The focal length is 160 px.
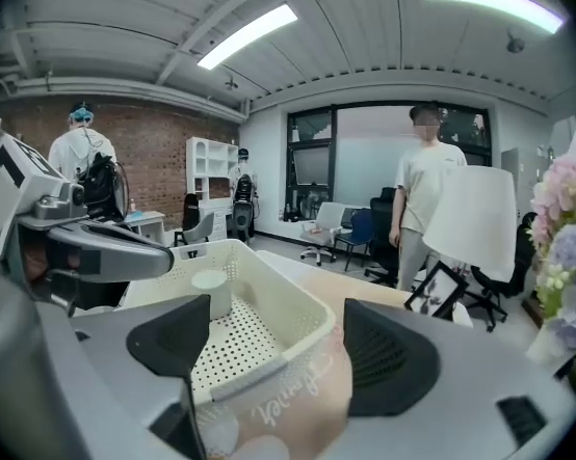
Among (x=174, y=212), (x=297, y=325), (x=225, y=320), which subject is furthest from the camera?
(x=174, y=212)

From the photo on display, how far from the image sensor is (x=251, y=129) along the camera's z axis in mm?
2929

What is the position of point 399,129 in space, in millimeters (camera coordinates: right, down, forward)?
(1764, -1541, 1909)

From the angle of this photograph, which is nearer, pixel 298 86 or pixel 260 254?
pixel 260 254

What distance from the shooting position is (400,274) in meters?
1.07

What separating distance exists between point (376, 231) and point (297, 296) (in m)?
1.72

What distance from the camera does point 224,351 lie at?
0.24 metres

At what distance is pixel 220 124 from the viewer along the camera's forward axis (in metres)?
2.68

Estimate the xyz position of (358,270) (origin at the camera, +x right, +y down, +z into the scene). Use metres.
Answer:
(0.963, 0.559, 2.050)

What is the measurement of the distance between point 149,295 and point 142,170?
2614 millimetres

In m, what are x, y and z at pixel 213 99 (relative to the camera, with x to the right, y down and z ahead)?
(-1.473, -2.642, 2.391)

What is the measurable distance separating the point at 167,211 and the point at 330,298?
9.368ft

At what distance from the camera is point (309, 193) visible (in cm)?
302.0

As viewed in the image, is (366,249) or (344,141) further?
(344,141)

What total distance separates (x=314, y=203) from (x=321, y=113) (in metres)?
1.71

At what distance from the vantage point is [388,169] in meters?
2.17

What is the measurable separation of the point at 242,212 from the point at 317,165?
162.0 cm

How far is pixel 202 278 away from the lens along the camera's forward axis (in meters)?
0.31

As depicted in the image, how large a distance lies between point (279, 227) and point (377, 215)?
191.7cm

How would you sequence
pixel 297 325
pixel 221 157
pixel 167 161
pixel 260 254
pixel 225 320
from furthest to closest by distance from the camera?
1. pixel 221 157
2. pixel 167 161
3. pixel 260 254
4. pixel 225 320
5. pixel 297 325

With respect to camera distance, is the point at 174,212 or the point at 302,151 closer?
the point at 174,212

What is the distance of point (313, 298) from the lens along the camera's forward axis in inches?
8.39

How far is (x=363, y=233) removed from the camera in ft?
7.03
